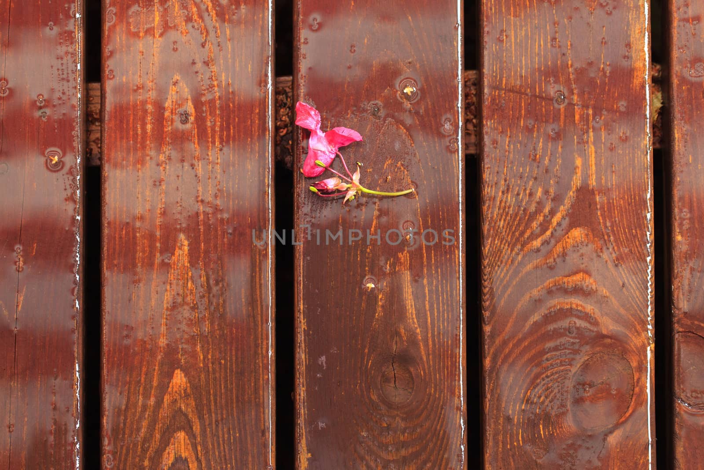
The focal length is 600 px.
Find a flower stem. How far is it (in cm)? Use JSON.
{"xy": [385, 192], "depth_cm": 34.5}
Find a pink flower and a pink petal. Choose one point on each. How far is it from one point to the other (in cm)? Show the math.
Pink flower: pixel (321, 139), depth ≈ 34.1 cm
Pink petal: pixel (317, 154), depth ≈ 34.0 cm
Offset in the image plane ≈ 0.9 cm
Depth offset = 34.1 - 34.0 = 0.1 cm
Total distance = sqrt(offset in the image plane^2 + depth offset^2) = sqrt(0.9^2 + 0.1^2) = 0.9 cm
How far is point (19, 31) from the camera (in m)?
0.356
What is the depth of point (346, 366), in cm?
34.7
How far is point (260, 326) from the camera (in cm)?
34.8
